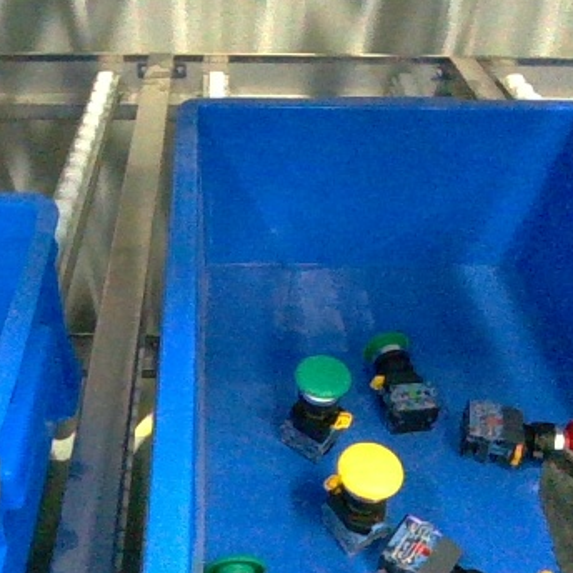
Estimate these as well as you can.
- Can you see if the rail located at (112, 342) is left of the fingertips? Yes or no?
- Yes.
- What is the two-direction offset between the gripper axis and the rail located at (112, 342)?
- The in-plane displacement from the gripper axis to the rail located at (112, 342) amounts to 78 millimeters to the left and 206 millimeters down.
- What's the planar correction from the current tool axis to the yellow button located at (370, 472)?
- The move is 93 millimeters to the right and 212 millimeters down.
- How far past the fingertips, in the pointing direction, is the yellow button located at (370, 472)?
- 224 millimeters more.
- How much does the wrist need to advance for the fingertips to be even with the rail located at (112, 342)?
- Approximately 364 millimeters.
